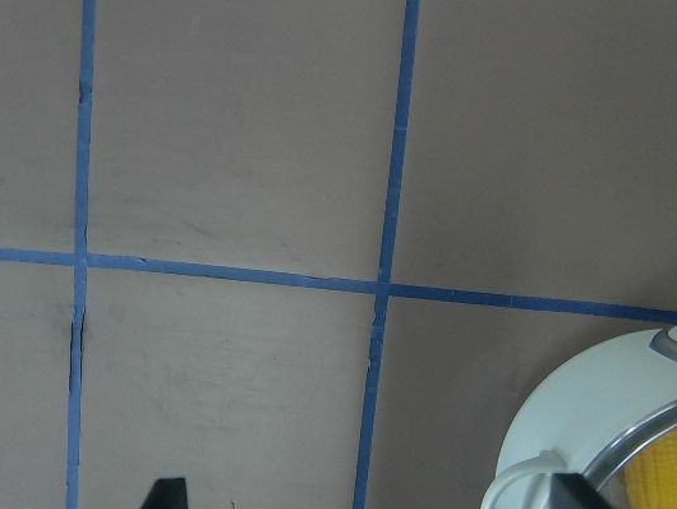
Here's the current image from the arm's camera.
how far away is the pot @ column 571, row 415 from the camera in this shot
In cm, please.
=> about 37 centimeters
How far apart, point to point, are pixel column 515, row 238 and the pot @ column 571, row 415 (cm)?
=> about 14 centimeters
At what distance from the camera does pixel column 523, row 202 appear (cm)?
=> about 45 centimeters
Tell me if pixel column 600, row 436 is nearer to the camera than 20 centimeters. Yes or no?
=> no
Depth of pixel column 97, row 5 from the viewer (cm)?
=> about 44 centimeters
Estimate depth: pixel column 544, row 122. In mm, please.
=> about 442 millimeters
